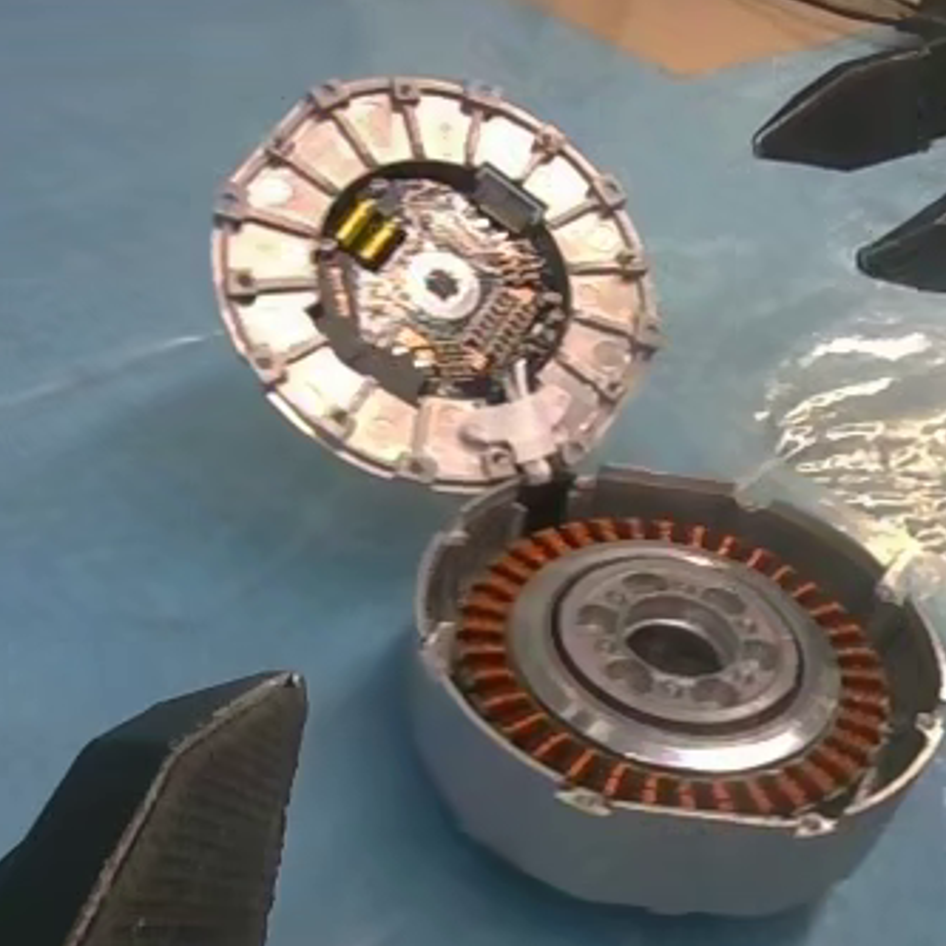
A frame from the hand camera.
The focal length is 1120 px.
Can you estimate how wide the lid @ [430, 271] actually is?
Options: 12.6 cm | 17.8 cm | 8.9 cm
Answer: 8.9 cm
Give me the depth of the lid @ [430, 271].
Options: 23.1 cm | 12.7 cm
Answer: 23.1 cm
